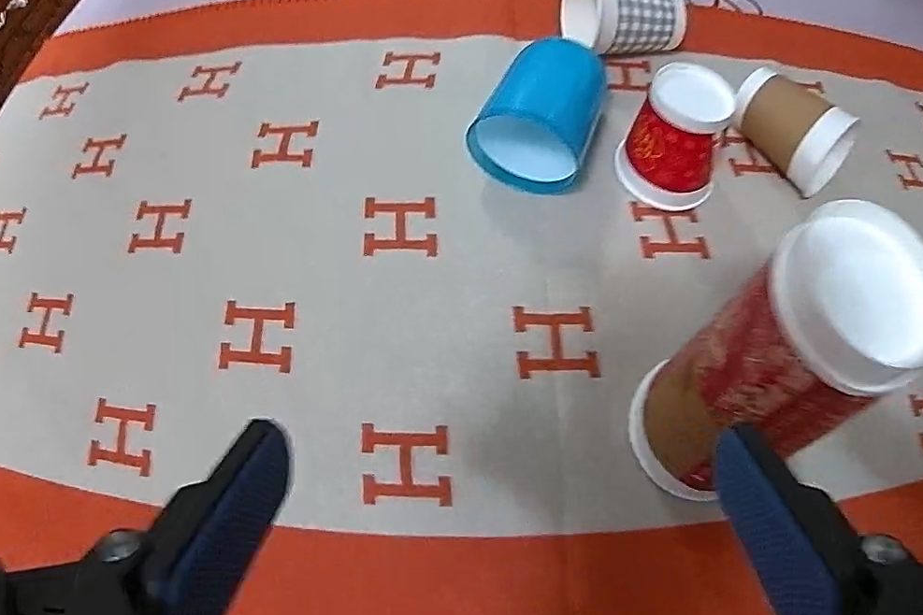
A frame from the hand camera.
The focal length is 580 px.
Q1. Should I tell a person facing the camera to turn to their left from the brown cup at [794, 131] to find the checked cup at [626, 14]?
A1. No

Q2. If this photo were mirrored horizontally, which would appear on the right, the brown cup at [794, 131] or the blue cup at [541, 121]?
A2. The blue cup

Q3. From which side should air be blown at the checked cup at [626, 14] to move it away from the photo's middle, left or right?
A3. Left

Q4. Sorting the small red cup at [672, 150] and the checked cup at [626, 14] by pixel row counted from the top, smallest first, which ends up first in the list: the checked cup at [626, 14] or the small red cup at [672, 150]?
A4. The checked cup

